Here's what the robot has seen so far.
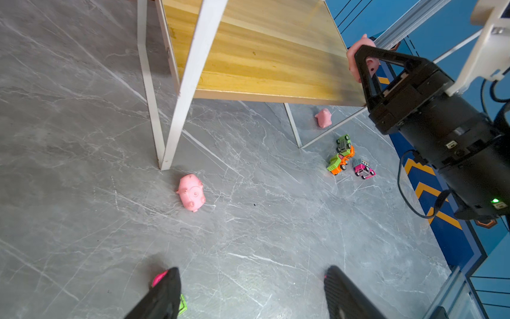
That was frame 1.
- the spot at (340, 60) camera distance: 31.2 cm
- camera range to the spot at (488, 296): 59.0 cm
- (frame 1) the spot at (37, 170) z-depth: 21.7 cm
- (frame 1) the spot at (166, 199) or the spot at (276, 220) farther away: the spot at (276, 220)
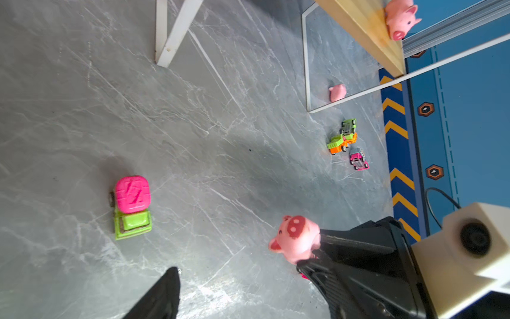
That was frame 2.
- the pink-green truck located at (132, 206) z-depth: 16.6 cm
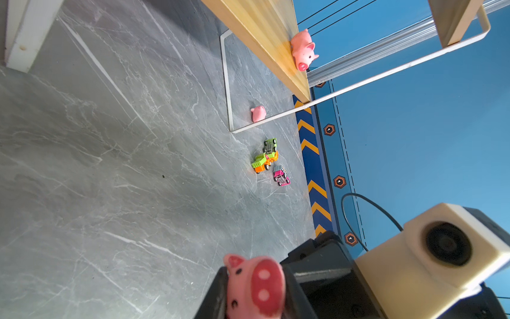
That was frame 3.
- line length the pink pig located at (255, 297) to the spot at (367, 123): 81.6 cm
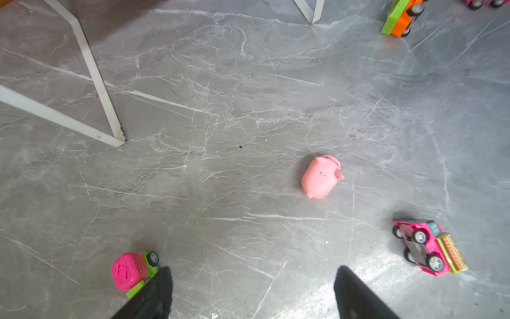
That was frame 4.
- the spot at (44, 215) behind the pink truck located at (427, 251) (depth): 6.8 cm
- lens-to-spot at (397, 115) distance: 22.7 cm
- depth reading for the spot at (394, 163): 21.7 cm
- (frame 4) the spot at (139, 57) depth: 27.4 cm
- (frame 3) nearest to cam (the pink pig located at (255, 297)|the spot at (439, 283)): the pink pig located at (255, 297)
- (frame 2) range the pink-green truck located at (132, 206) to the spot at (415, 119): 85.4 cm
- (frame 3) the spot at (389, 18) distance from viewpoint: 62.7 cm
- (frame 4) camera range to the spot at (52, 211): 24.3 cm
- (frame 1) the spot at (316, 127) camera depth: 49.8 cm
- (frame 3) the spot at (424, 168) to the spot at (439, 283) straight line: 71.0 cm
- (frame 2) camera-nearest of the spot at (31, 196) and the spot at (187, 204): the spot at (31, 196)
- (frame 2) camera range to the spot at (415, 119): 69.2 cm
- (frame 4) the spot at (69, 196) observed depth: 24.4 cm
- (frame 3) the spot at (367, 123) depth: 74.8 cm
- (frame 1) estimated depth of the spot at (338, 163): 45.2 cm
